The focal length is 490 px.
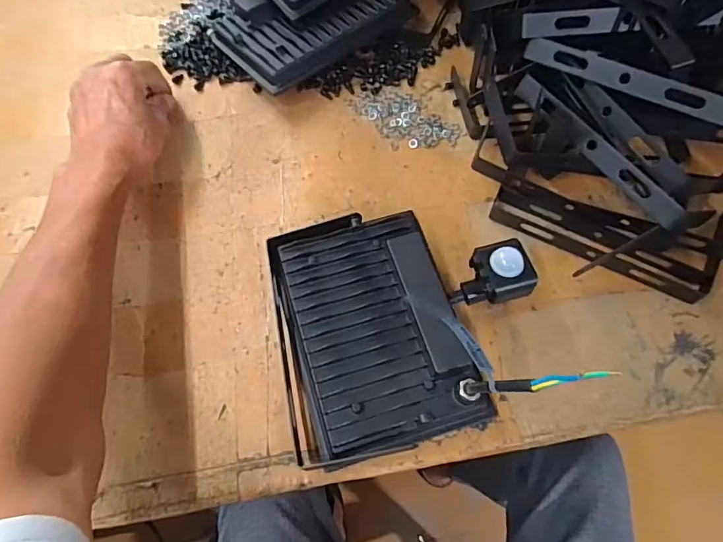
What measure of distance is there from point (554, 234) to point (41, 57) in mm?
548

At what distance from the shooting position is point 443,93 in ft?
1.639

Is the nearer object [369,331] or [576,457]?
[369,331]

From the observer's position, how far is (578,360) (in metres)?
0.379

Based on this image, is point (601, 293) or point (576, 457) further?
point (576, 457)

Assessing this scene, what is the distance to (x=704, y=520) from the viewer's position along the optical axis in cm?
109.0

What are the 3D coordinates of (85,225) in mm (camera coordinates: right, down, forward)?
(-187, -31, 335)

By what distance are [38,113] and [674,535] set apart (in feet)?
4.586

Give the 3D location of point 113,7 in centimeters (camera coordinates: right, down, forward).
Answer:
(-28.3, -30.0, 56.3)

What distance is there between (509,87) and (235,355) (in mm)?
342

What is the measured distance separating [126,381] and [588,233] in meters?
0.390

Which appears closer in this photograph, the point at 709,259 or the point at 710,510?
the point at 709,259

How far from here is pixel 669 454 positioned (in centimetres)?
114.9

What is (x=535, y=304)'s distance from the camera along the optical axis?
1.315ft

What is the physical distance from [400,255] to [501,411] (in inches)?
5.44

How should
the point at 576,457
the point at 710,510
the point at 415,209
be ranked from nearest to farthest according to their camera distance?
the point at 415,209 → the point at 576,457 → the point at 710,510

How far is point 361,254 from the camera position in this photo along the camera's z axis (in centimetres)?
39.4

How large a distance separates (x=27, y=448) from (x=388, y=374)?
0.709 ft

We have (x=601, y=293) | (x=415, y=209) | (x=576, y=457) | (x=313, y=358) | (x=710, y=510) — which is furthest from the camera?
(x=710, y=510)

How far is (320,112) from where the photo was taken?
48.7 centimetres

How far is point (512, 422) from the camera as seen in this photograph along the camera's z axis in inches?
14.23

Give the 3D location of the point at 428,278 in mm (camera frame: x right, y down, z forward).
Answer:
(51, 6, 376)

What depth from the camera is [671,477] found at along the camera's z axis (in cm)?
113.8
